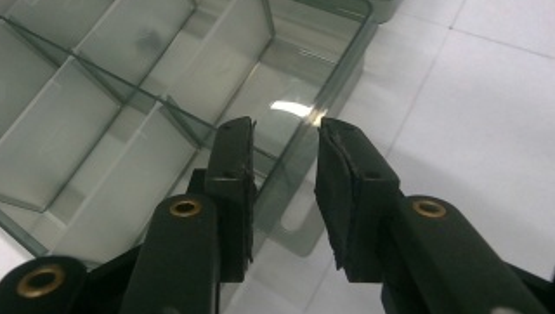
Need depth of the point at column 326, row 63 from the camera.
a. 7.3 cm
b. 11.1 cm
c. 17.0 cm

c. 17.0 cm

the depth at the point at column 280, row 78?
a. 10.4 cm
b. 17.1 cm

b. 17.1 cm

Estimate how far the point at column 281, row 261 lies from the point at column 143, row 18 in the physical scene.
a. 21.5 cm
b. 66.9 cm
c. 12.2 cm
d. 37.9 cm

c. 12.2 cm

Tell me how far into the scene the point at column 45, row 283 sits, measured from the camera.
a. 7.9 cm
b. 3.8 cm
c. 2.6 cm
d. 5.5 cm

d. 5.5 cm

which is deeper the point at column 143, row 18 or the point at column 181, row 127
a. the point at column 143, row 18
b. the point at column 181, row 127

a. the point at column 143, row 18

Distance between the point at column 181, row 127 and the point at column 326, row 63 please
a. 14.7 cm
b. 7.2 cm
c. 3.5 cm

b. 7.2 cm

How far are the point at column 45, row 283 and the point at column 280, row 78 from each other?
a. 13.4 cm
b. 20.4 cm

a. 13.4 cm

